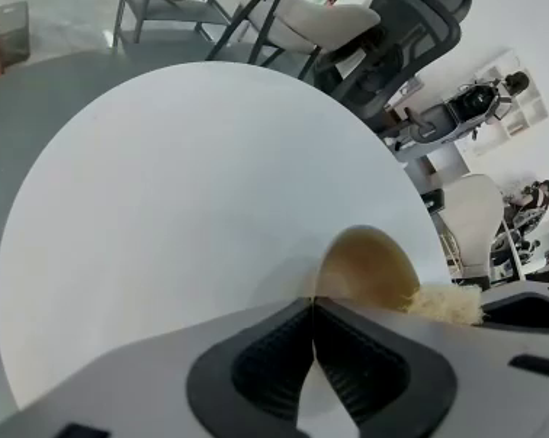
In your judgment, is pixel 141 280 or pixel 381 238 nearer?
pixel 141 280

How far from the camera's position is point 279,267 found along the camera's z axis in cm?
16.9

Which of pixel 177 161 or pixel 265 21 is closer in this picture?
pixel 177 161

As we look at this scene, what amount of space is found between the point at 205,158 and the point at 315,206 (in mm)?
109

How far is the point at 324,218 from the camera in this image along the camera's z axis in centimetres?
20.9

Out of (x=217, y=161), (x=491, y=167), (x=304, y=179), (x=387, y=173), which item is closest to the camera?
(x=217, y=161)

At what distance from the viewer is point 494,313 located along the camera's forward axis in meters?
0.117

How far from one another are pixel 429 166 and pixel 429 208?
107.95 inches

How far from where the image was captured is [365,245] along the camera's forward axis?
0.150m

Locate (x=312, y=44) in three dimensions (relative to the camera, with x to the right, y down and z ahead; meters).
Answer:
(0.163, -0.837, 0.840)

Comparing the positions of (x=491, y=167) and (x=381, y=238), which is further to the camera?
(x=491, y=167)

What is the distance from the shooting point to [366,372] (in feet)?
0.236

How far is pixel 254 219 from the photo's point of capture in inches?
6.71

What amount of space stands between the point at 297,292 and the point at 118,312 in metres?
0.119

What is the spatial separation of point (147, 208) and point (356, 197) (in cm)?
21.0

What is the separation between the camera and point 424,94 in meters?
2.139

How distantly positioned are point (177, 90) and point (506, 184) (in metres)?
3.869

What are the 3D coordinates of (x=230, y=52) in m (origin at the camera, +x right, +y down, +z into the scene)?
(-0.362, -1.191, 1.328)

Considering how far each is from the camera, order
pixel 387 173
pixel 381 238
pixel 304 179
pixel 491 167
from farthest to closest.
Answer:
pixel 491 167 → pixel 387 173 → pixel 304 179 → pixel 381 238

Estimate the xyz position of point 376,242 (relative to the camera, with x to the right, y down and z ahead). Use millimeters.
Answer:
(73, 19, 147)

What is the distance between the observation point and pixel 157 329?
0.113 meters

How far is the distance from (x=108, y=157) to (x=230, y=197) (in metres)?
0.088

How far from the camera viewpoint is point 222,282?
0.143 meters
